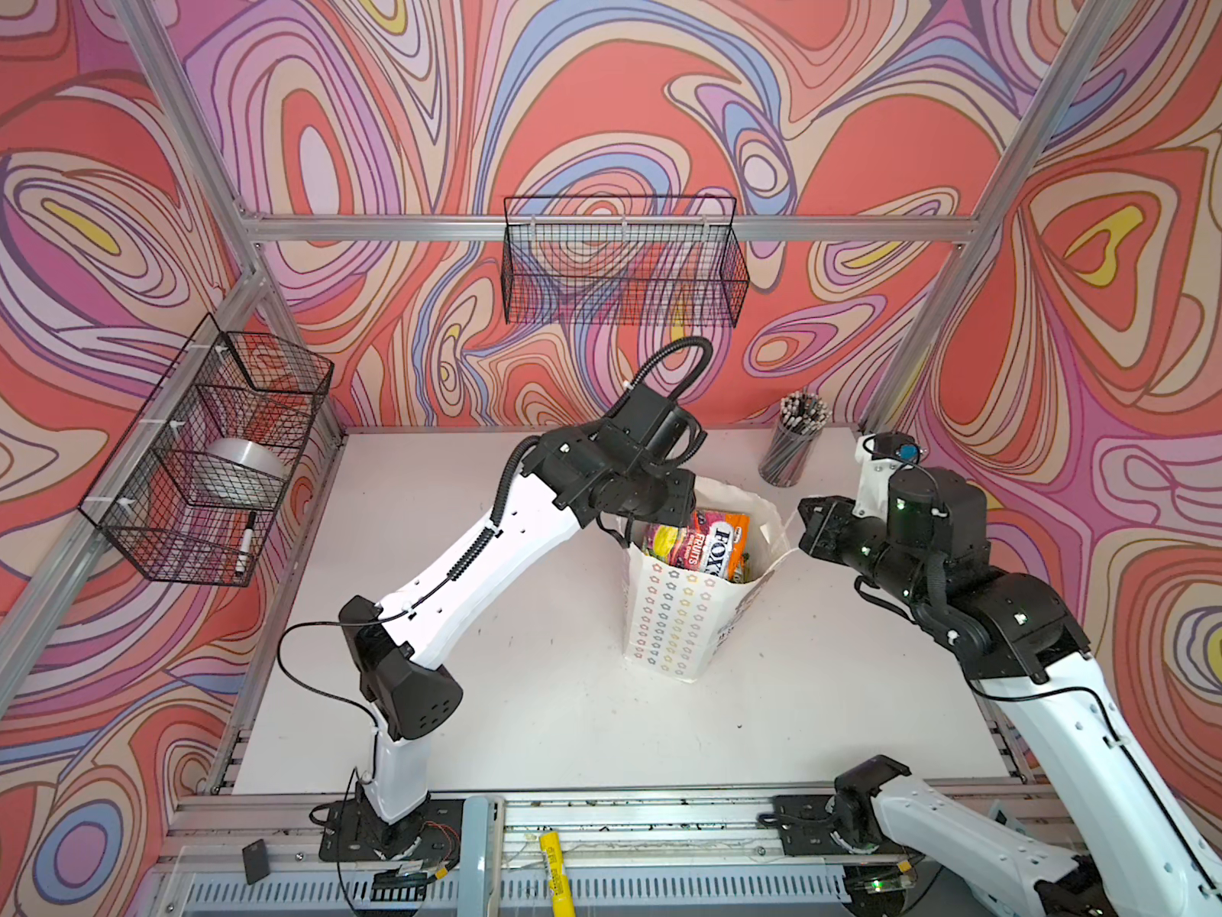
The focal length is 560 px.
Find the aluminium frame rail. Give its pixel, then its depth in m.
(515, 228), 0.902 m
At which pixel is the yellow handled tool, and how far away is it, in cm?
(550, 841), 72.2 cm
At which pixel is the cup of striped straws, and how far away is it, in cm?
(804, 415), 101.5 cm
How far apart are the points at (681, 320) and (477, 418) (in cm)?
48.9
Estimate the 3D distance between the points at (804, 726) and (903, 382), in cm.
73.6
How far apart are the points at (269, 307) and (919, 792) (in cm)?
120.9
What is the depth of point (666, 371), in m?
1.181
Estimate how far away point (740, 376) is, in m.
1.185
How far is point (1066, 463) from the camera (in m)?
0.769
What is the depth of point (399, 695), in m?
0.438
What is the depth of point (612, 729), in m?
0.845
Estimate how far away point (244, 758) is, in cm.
81.2
